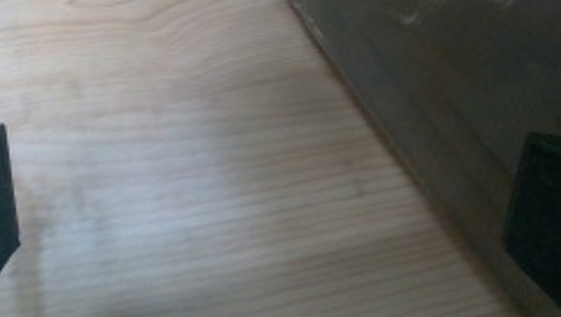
Is point (x=311, y=278) nearer than 0.29 m to the camera or not? Yes or no? Answer: Yes.
depth from camera for point (x=471, y=262)
In m, please. Answer: Approximately 0.146 m.
distance camera point (x=61, y=128)
In m, please. Answer: Close to 0.145 m.
